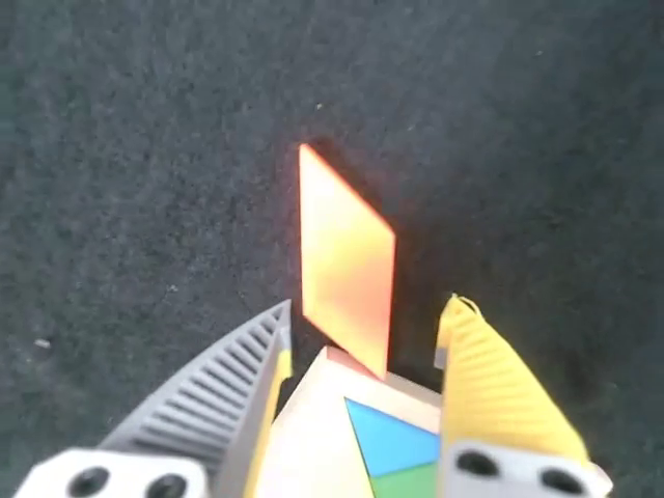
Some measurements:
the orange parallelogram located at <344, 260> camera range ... 124 mm
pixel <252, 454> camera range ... 90 mm
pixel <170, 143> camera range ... 118 mm
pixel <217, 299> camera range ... 134 mm
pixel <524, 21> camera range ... 110 mm
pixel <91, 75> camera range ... 111 mm
